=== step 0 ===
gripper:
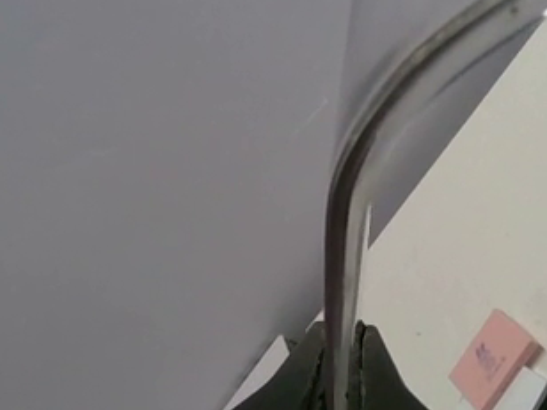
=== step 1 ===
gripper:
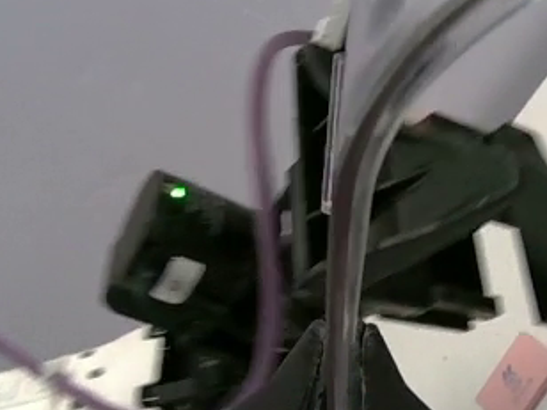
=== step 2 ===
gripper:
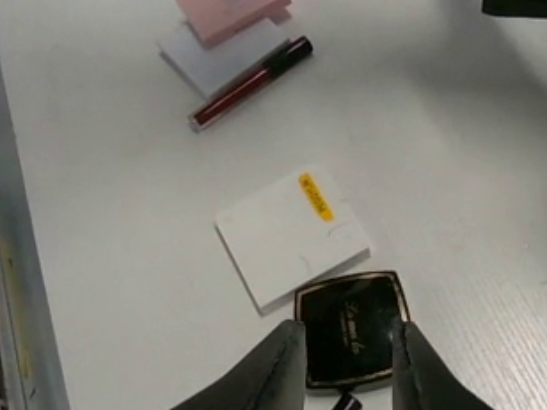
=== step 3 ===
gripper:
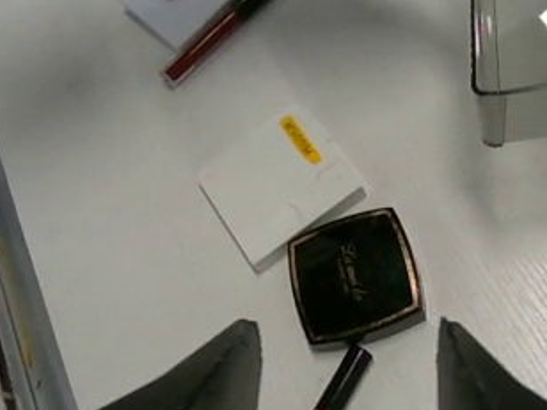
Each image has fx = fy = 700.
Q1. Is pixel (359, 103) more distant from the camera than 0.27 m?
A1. yes

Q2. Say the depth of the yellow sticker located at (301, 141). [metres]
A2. 0.418

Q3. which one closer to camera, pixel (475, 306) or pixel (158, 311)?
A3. pixel (475, 306)

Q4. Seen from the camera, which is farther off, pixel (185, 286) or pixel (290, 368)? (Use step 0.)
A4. pixel (185, 286)

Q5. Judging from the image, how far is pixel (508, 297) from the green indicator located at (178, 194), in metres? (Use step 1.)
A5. 0.399

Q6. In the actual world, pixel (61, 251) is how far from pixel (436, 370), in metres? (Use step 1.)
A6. 0.398

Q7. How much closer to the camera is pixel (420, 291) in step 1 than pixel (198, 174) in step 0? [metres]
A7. 0.491

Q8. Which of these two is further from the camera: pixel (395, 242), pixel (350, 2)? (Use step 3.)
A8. pixel (350, 2)

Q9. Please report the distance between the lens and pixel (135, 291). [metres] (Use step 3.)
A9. 0.429

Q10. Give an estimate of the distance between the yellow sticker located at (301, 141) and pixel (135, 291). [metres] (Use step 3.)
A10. 0.134

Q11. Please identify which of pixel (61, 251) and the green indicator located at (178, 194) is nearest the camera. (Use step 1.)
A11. green indicator located at (178, 194)

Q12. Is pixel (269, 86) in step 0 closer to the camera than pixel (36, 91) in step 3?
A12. no

